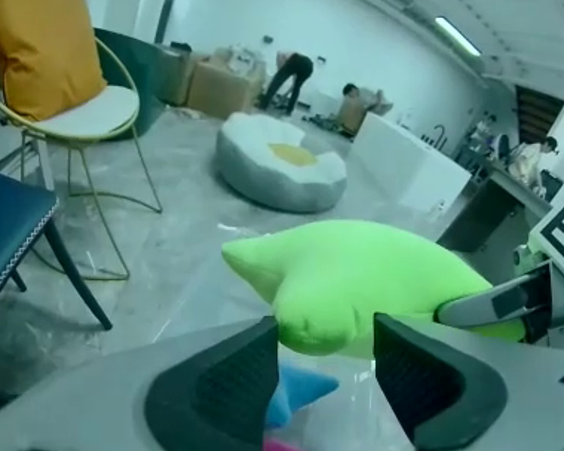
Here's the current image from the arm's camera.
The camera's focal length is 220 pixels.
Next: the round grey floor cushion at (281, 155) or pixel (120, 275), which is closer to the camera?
pixel (120, 275)
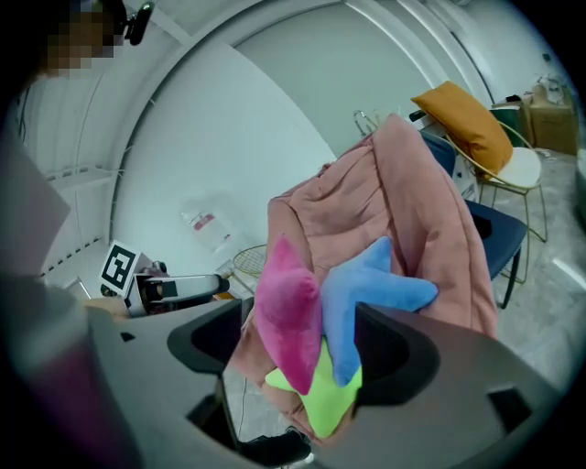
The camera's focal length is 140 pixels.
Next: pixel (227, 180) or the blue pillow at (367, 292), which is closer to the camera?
blue pillow at (367, 292)
